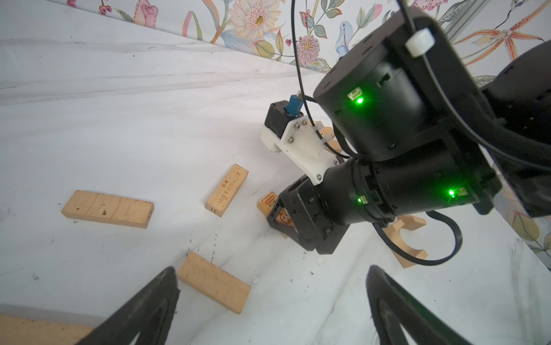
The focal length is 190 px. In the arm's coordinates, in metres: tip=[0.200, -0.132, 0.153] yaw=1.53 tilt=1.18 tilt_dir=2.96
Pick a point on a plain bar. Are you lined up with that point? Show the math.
Plain bar: pixel (214, 282)
Going straight down, the gripper lands at: (224, 311)
Error right in the picture ≈ -0.016 m
Error up in the picture ≈ 0.022 m
Picture right, in the arm's axes = (cos(yaw), sin(yaw)) = (cos(1.53), sin(1.53)) = (0.041, 0.999)
Picture up, in the arm's axes = (-sin(yaw), cos(yaw)) = (-0.999, 0.041)
Move = error right × picture right + error up × picture up = -0.016 × (0.041, 0.999) + 0.022 × (-0.999, 0.041) = (-0.023, -0.015) m
New position = tip + move = (0.200, -0.132) + (-0.023, -0.015) = (0.177, -0.147) m
Distance to move = √((-0.023)² + (-0.015)²) = 0.027 m
Lined up (within 0.02 m)? 0.027 ≥ 0.02, so no
